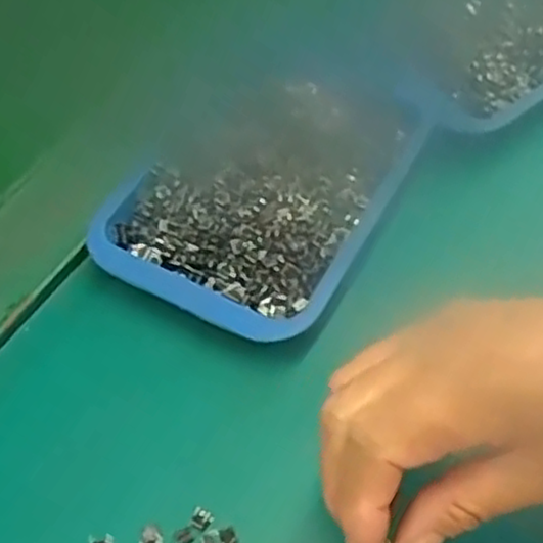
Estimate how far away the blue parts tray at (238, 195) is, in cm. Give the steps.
Endpoints: (334, 54), (181, 310)
Actual size ≈ 14.3 cm
Apparent size = √((334 − 181)² + (310 − 54)²) = 298 px
Focal length ≈ 740 px
Depth = focal length × actual size ÷ apparent size = 740 × 14.3 ÷ 298 = 35.5 cm
